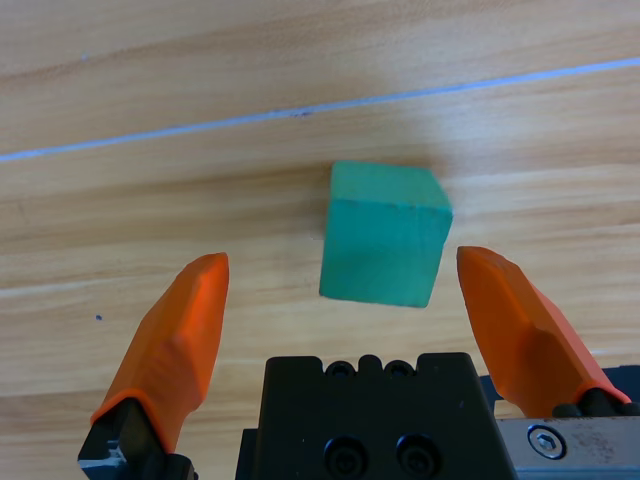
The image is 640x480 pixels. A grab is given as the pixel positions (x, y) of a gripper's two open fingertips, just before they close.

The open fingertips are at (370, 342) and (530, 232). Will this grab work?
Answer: No

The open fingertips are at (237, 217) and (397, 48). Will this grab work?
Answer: No

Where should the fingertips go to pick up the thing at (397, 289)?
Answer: [[298, 276], [471, 148]]

